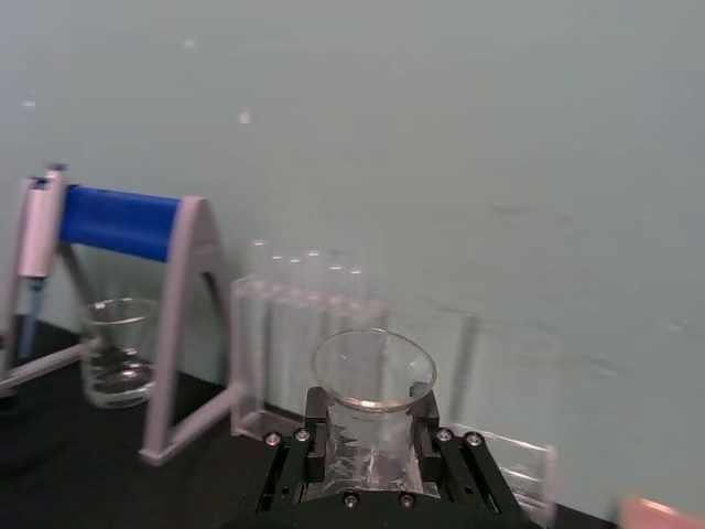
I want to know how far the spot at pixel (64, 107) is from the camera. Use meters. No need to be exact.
0.63 m
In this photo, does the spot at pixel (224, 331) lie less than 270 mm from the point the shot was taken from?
no
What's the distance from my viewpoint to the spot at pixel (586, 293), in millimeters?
377 mm
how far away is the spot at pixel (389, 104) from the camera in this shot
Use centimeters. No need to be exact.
42 cm
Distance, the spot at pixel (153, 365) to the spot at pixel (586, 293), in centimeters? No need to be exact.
50 cm
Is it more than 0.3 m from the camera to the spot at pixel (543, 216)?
yes
